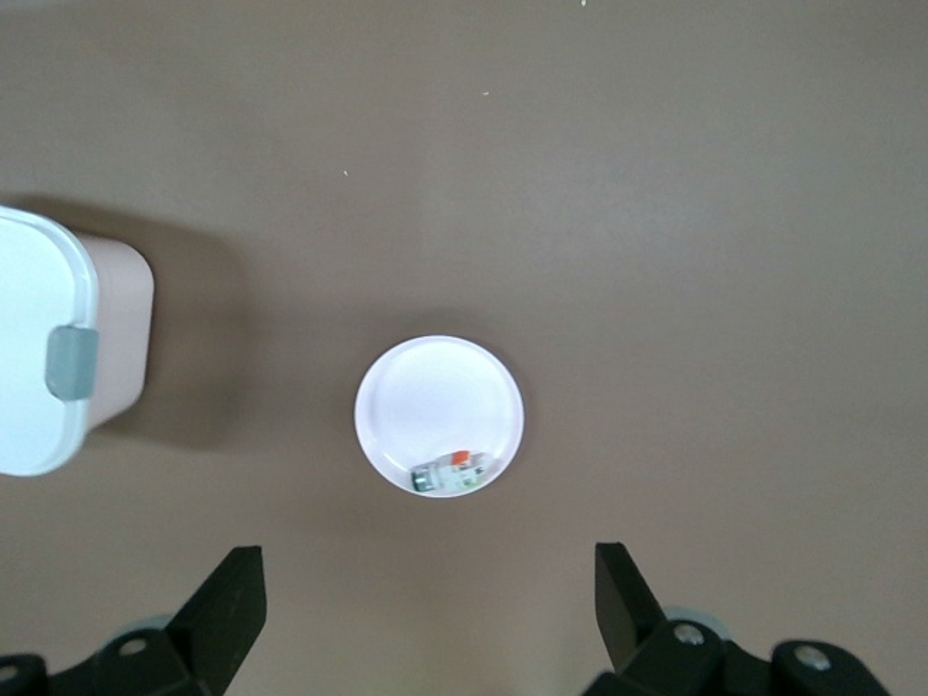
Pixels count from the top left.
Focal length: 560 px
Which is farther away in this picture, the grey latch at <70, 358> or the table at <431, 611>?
The table.
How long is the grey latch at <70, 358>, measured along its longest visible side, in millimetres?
66 millimetres.
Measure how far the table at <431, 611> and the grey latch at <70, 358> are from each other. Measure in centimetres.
47.3 centimetres.
